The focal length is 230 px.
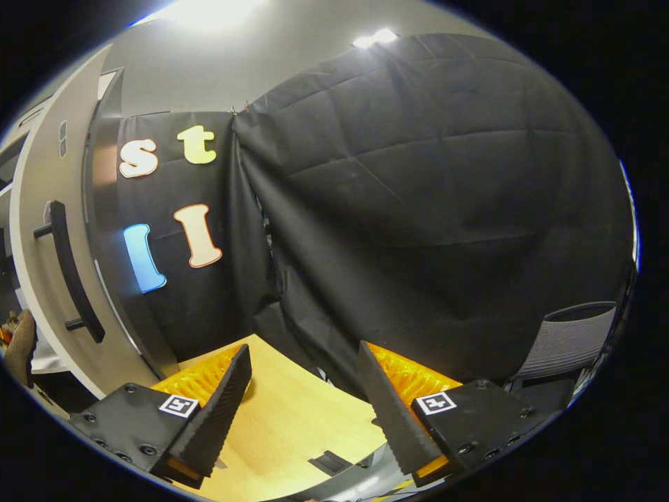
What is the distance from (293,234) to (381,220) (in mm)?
374

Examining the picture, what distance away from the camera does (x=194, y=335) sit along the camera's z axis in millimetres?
718

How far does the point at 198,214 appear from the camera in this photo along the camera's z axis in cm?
81.3

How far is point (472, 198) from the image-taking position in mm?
451

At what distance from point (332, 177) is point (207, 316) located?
0.786m

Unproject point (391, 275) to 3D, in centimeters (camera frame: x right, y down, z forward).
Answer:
(16.9, 8.1, 63.9)

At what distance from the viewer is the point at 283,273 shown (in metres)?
0.977

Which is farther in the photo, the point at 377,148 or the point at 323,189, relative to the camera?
the point at 323,189

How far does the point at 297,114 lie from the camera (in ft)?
2.312

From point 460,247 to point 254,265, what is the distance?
817mm

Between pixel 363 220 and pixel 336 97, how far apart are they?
504mm

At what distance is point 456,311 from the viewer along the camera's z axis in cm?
52.6

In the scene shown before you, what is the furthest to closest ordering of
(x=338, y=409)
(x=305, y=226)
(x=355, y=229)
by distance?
(x=305, y=226) → (x=355, y=229) → (x=338, y=409)

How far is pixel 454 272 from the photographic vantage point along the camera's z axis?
0.514 meters

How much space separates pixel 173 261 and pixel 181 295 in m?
0.159

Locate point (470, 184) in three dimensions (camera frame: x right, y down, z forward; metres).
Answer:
(0.336, -0.181, 0.447)

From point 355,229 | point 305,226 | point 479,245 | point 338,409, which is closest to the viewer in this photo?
point 338,409

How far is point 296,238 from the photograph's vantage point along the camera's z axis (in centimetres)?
83.7

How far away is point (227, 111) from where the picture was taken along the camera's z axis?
3.118ft

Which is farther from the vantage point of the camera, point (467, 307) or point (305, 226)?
point (305, 226)

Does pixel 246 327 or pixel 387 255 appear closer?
pixel 387 255

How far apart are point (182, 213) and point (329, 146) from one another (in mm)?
652

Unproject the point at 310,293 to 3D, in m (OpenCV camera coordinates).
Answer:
(-0.096, 0.200, 0.896)
